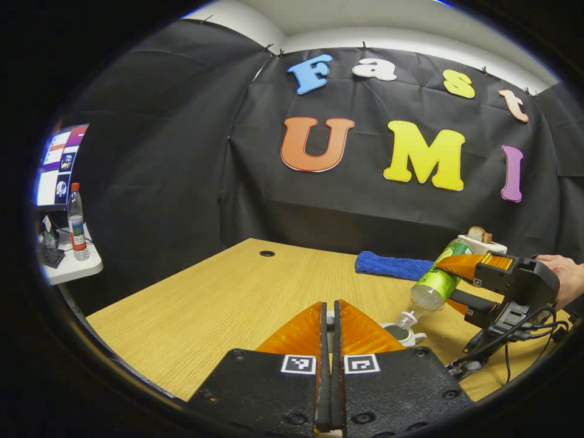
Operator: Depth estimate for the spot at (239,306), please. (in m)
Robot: 0.322m.
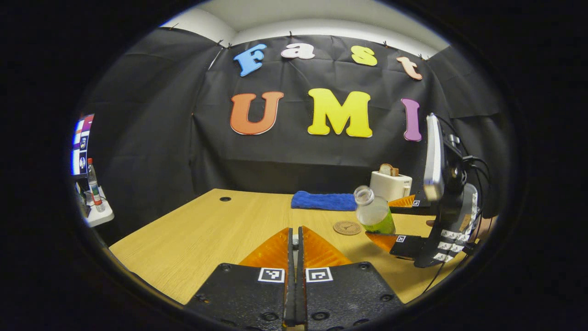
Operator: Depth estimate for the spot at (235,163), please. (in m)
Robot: 0.729m.
